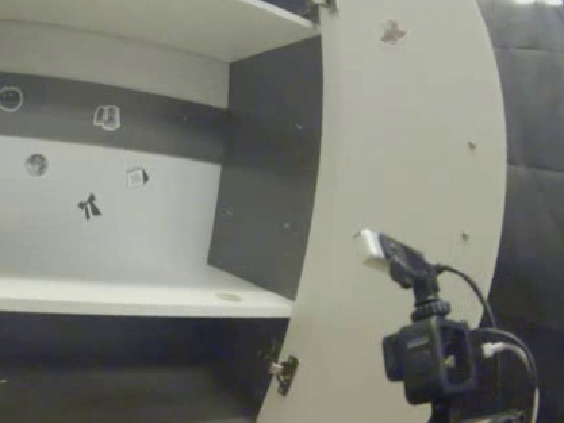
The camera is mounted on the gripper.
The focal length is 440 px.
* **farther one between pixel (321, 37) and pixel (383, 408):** pixel (321, 37)
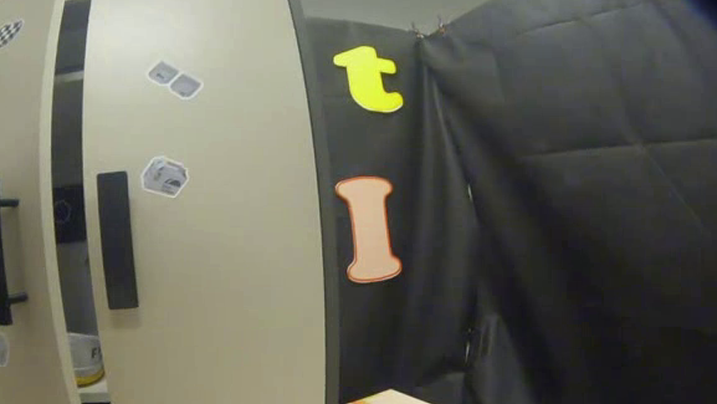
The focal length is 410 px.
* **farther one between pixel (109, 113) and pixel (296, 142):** pixel (296, 142)
